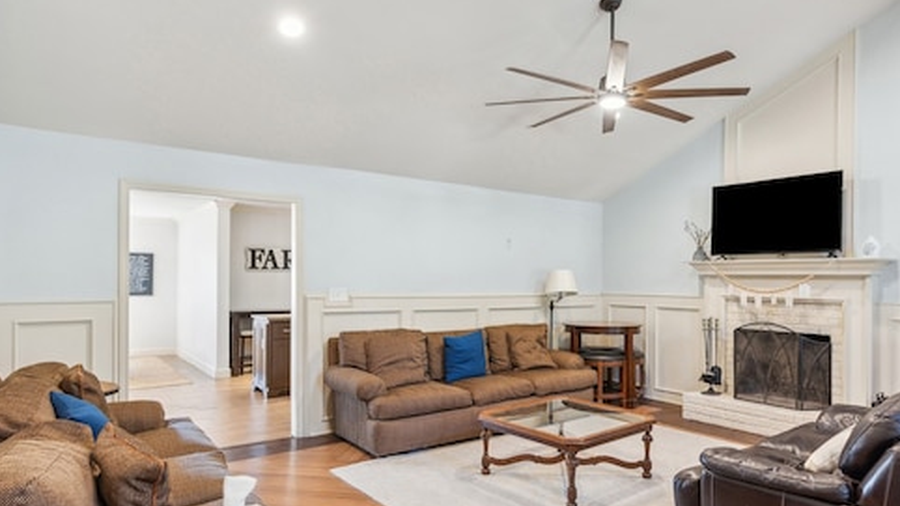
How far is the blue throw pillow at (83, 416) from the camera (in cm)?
234.8
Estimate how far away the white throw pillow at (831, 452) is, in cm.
245.5
